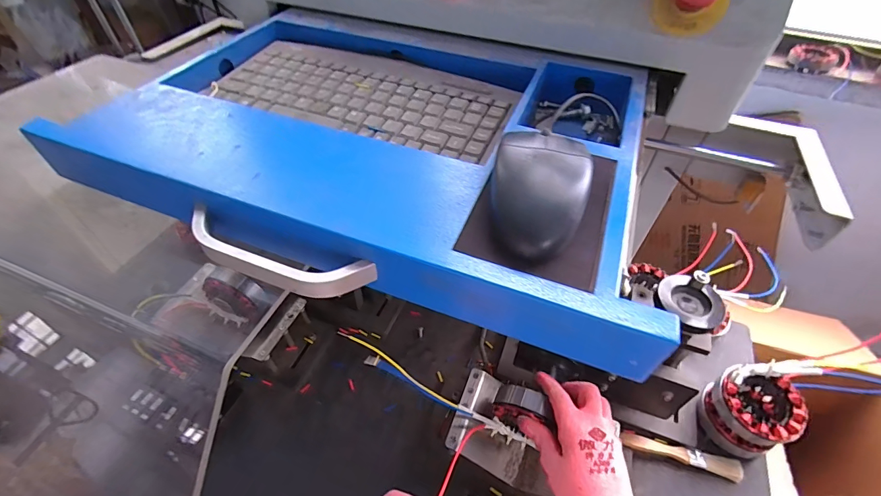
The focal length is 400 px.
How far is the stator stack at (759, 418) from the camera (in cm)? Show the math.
Endpoints: (697, 411), (809, 411)
True span ≈ 13.6 cm
Span in pixels = 809 - 697 = 112 px
Depth = focal length × true span / span in pixels = 400 × 13.6 / 112 = 48.6 cm
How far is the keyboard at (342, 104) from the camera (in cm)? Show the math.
Endpoints: (238, 66), (502, 132)
True span ≈ 26.3 cm
Span in pixels = √((502 - 238)² + (132 - 66)²) = 272 px
Depth = focal length × true span / span in pixels = 400 × 26.3 / 272 = 38.7 cm
